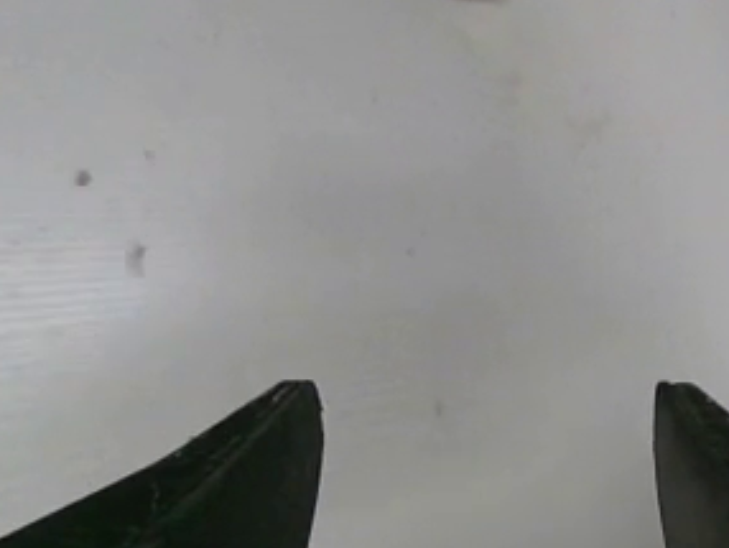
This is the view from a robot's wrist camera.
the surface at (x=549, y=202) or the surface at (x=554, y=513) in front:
the surface at (x=554, y=513)
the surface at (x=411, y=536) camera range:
0.333 m
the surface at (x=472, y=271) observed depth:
0.395 m
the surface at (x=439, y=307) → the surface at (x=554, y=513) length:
0.091 m
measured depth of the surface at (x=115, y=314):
0.297 m
